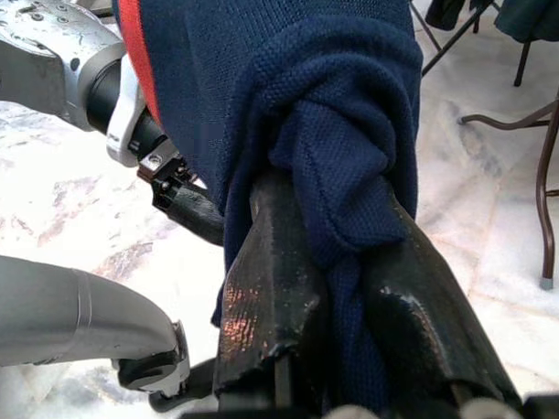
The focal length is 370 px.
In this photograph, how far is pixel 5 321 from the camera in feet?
0.944

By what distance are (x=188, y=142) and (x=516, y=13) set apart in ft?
1.977

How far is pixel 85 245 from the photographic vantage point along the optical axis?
3.308 ft

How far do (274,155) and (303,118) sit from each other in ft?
0.037

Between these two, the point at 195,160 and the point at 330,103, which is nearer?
the point at 330,103

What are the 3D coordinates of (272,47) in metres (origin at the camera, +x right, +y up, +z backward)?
(-0.001, 0.029, -0.066)

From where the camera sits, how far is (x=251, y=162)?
83 millimetres

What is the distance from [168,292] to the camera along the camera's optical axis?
0.916m

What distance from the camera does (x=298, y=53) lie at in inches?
2.59

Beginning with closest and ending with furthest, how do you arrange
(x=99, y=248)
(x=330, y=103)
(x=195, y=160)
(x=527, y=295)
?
1. (x=330, y=103)
2. (x=195, y=160)
3. (x=527, y=295)
4. (x=99, y=248)

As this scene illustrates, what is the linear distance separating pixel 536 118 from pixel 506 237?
29.6 cm

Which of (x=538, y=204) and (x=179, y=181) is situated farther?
(x=538, y=204)

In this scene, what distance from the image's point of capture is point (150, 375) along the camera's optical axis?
486 millimetres

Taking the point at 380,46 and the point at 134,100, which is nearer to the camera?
the point at 380,46

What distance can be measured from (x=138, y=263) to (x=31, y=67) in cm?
82.6

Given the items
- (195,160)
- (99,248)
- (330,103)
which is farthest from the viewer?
(99,248)

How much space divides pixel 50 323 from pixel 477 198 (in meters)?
1.002

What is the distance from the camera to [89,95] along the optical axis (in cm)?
21.2

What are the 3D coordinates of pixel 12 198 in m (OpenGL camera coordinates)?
(-0.816, 0.032, -1.123)

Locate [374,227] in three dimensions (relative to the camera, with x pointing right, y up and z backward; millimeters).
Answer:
(15, -3, -59)

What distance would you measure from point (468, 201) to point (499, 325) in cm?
33.7

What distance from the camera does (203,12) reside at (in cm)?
8.4

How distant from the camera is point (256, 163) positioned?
82mm
